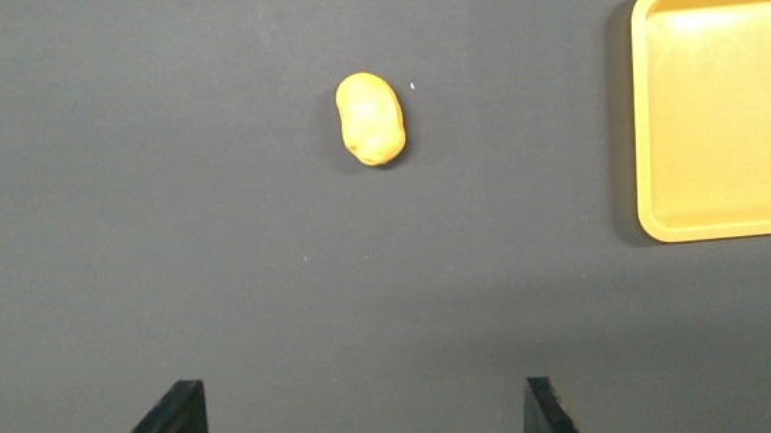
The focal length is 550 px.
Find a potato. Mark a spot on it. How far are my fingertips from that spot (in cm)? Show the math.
Where the fingertips would meet: pixel (366, 414), depth ≈ 16.4 cm
Potato: pixel (366, 103), depth ≈ 53.6 cm
Forward = object depth − fingertip depth = 53.6 − 16.4 = 37.2 cm
Right of the fingertips ≈ -2.4 cm
Down from the fingertips ≈ -16.6 cm
Distance = √(forward² + right² + down²) = √(37.2² + (-2.4)² + (-16.6)²) = 40.8 cm
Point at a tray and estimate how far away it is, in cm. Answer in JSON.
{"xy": [739, 54], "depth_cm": 56.6}
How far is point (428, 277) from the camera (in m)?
0.61
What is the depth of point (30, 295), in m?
0.61
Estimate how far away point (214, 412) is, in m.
0.63
